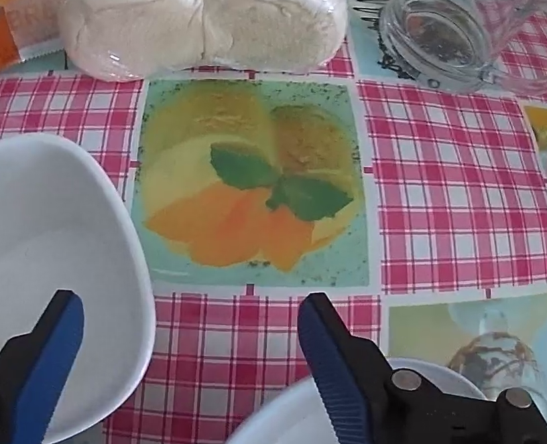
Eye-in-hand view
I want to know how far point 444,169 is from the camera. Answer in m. Its depth is about 0.213 m.
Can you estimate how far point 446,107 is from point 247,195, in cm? It's about 13.8 cm.
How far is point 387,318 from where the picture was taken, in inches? 7.3 in or so.
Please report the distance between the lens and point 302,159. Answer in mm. I'd estimate 206 mm.
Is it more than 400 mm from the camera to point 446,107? Nope.
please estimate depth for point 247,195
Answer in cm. Around 19.7 cm.
